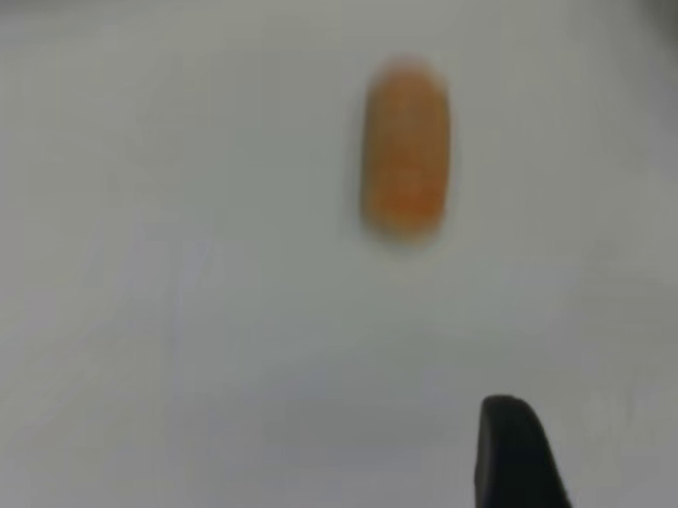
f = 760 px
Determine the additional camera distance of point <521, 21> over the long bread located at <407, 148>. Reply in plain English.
4.8 inches.

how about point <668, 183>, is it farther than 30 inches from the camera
no

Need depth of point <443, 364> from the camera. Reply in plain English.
It's roughly 19.0 inches from the lens.

